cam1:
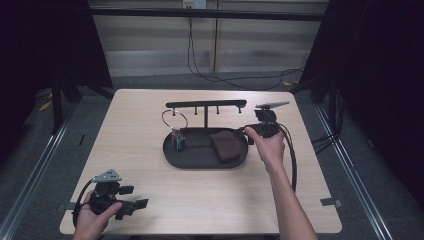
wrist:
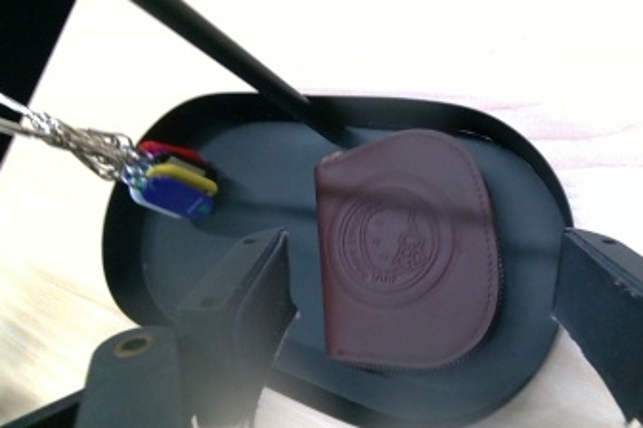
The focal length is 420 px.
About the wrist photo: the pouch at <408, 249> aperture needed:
0.083 m
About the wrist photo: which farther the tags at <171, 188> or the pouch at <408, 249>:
the tags
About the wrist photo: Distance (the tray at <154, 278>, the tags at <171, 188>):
0.080 m
